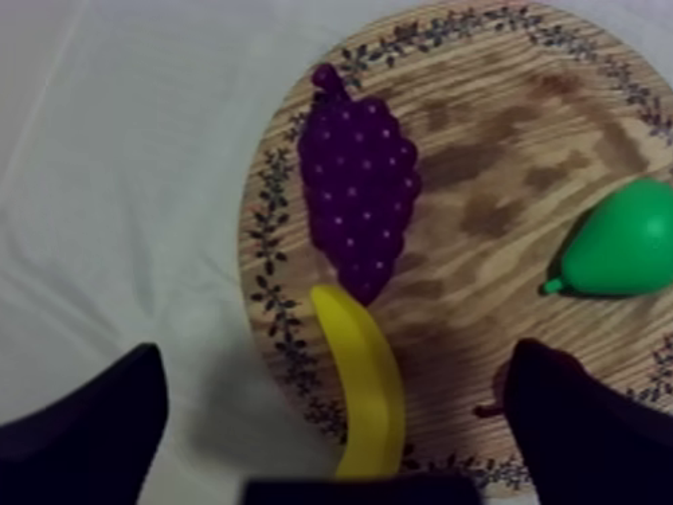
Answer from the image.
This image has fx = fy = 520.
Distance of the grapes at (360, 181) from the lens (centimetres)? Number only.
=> 28.1
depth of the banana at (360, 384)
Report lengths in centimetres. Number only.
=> 28.4
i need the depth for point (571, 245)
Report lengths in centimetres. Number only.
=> 28.1
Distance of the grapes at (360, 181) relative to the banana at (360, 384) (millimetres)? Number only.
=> 112
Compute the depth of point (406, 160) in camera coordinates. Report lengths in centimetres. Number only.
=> 29.1
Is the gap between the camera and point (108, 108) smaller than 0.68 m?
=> Yes.
